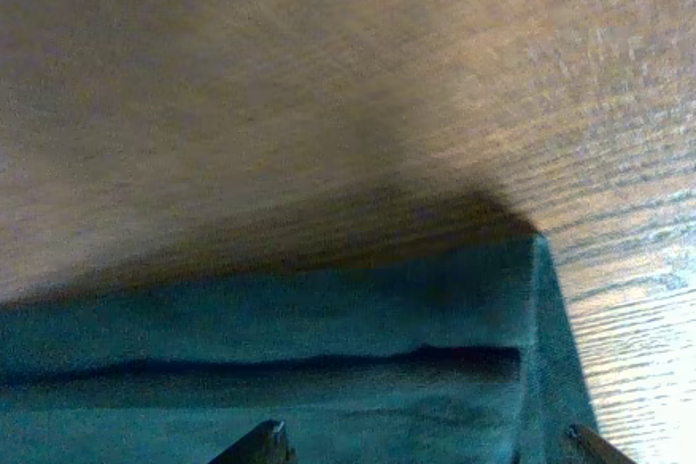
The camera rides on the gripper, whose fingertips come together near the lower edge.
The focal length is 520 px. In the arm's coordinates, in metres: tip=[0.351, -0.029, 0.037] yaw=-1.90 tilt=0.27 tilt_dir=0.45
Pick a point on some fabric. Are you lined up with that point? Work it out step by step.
Fabric: at (396, 334)
Going straight down, the gripper lands at: (448, 367)
Gap right in the picture ≈ -0.014 m
Gap up in the picture ≈ 0.007 m
Picture right, in the arm's axes = (cos(yaw), sin(yaw)) = (cos(-1.90), sin(-1.90)) = (-0.323, -0.946)
Picture up, in the arm's axes = (-sin(yaw), cos(yaw)) = (0.946, -0.323)
Move = gap right × picture right + gap up × picture up = -0.014 × (-0.323, -0.946) + 0.007 × (0.946, -0.323) = (0.011, 0.011) m
New position = tip + move = (0.351, -0.029) + (0.011, 0.011) = (0.362, -0.018) m
Length of the move = √(0.011² + 0.011²) = 0.016 m
Lined up (within 0.02 m)? 0.016 < 0.02, so yes
